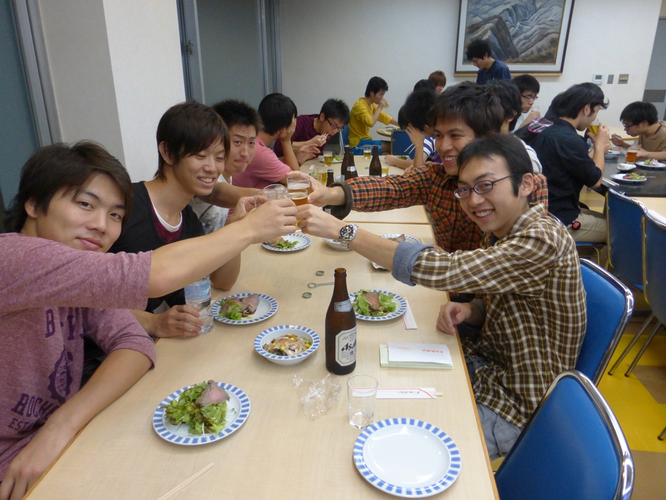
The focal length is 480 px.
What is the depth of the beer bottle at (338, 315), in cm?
122.1
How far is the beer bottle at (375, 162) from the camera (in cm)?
294.6
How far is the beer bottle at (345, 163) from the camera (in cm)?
298.1
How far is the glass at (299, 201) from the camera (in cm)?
141.0
